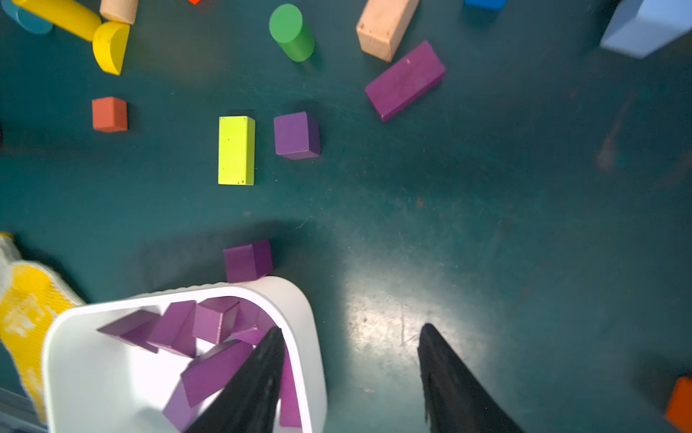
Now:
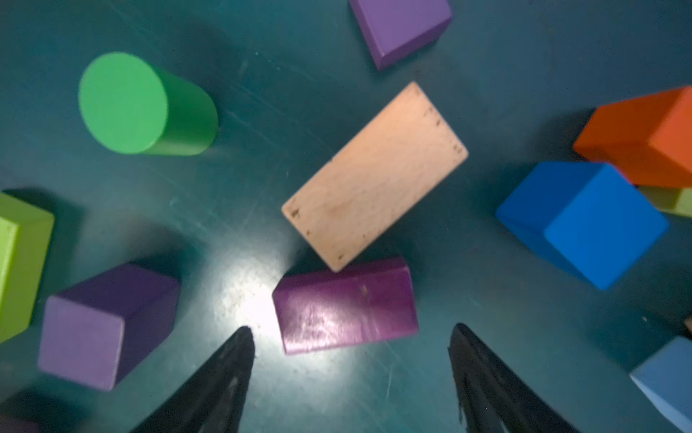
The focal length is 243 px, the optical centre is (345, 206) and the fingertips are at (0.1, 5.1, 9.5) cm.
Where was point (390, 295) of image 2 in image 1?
[422, 59]
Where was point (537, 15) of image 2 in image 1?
out of view
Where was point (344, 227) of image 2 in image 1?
[385, 20]
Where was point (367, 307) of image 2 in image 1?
[411, 71]
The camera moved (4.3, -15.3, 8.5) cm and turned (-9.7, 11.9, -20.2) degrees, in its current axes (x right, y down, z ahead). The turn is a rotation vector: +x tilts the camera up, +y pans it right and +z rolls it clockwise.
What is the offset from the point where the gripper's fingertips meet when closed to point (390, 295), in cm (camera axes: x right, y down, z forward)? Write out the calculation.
Same point in image 1: (422, 59)
Lens distortion: small, but non-square pixels can throw off triangulation
Depth: about 9.9 cm
Right of the camera: about 1.9 cm
Down from the camera: about 3.4 cm
Offset = (right, down, depth) - fingertips = (1.9, 3.4, 9.9) - (0.1, 5.1, 9.5) = (1.8, -1.7, 0.4) cm
Would the fingertips close on that exact spot? maybe
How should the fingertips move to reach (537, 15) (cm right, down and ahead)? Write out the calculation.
Same point in image 1: out of view, so can't triangulate
Depth: about 9.7 cm
Right of the camera: about 7.7 cm
Down from the camera: about -7.1 cm
Offset = (right, down, depth) - fingertips = (7.7, -7.1, 9.7) - (0.1, 5.1, 9.5) = (7.6, -12.2, 0.2) cm
Would the fingertips close on that exact spot? no
